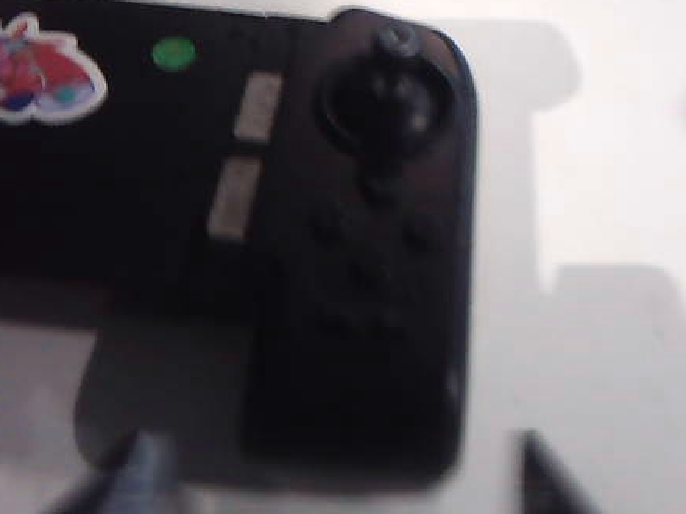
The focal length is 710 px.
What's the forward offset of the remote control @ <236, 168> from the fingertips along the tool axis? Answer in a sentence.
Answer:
The along-axis distance from the fingertips to the remote control @ <236, 168> works out to 0.071 m.
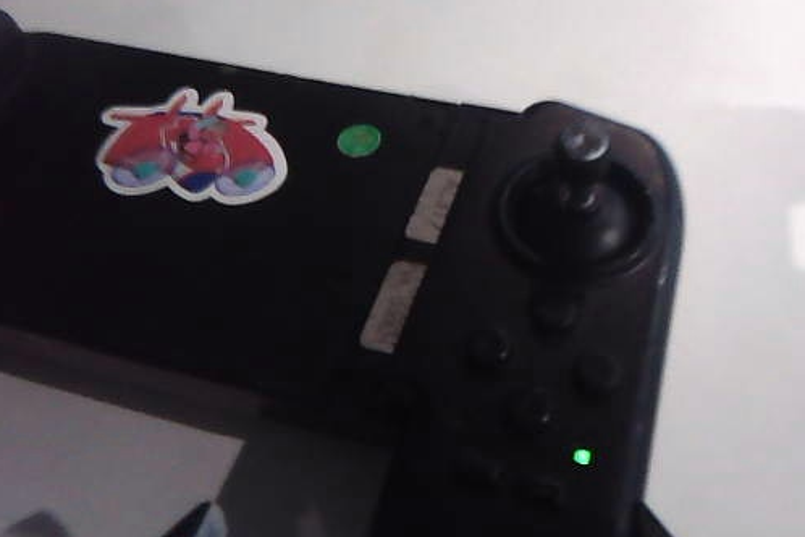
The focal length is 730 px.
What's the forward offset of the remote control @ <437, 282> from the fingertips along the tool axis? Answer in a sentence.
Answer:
The along-axis distance from the fingertips to the remote control @ <437, 282> works out to 0.049 m.
